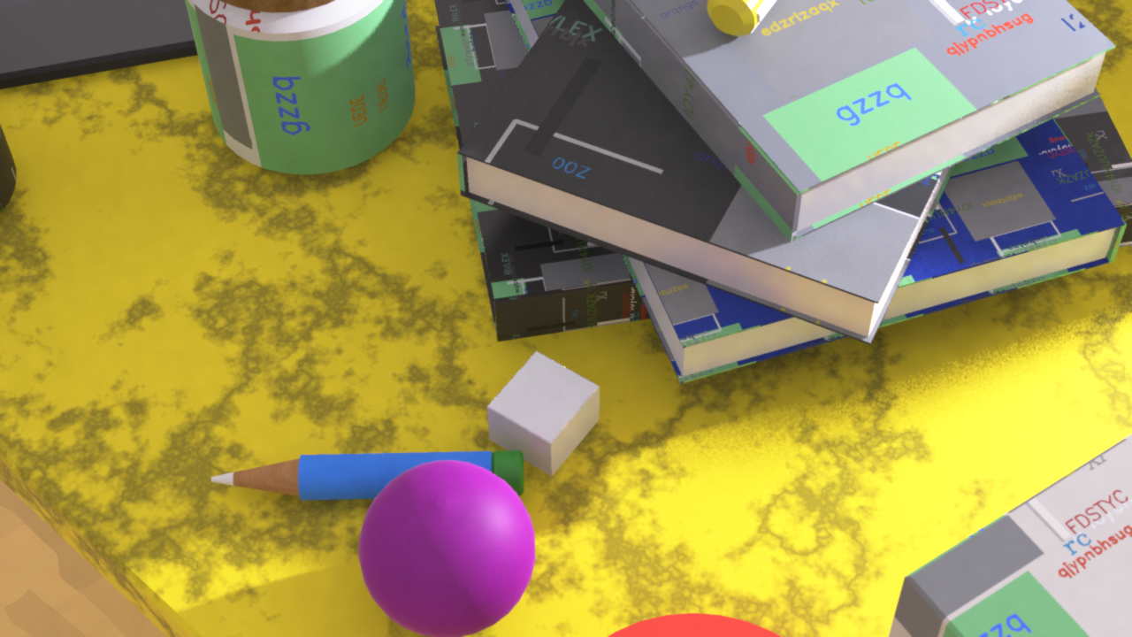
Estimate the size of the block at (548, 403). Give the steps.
Physical span ≈ 3.3 cm
Endpoints: (520, 451), (569, 369)
Span in pixels = sqrt((569 - 520)^2 + (451 - 369)^2) = 96 px
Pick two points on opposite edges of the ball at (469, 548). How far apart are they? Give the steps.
Physical span ≈ 5.5 cm
Endpoints: (359, 548), (534, 548)
Span in pixels = 534 - 359 = 175 px
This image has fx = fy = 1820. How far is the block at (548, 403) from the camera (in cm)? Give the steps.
Distance = focal length * physical span / span in pixels = 1820 * 3.3 / 96 = 62.6 cm
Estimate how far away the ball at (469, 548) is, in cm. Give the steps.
Distance = focal length * physical span / span in pixels = 1820 * 5.5 / 175 = 57.2 cm
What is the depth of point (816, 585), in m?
0.61
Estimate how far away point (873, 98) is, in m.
0.61
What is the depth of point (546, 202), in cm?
63.8
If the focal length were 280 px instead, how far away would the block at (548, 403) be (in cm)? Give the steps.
Distance = focal length * physical span / span in pixels = 280 * 3.3 / 96 = 9.6 cm
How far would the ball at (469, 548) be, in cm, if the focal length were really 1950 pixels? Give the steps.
Distance = focal length * physical span / span in pixels = 1950 * 5.5 / 175 = 61.3 cm
